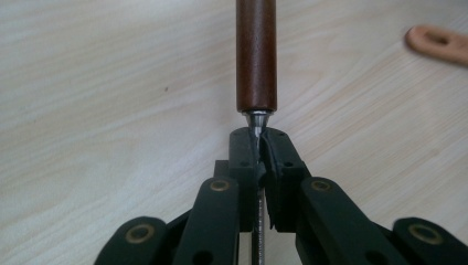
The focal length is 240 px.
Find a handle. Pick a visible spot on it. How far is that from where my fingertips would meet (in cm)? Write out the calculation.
Where the fingertips would meet: pixel (254, 148), depth ≈ 11.4 cm
Handle: pixel (252, 59), depth ≈ 9.5 cm
Forward = object depth − fingertip depth = 9.5 − 11.4 = -1.9 cm
Right of the fingertips ≈ -0.2 cm
Down from the fingertips ≈ -3.7 cm
Straight-line distance = √(forward² + right² + down²) = √((-1.9)² + (-0.2)² + (-3.7)²) = 4.2 cm
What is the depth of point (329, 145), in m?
0.156
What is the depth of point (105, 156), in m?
0.138
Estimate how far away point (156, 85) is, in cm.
15.5
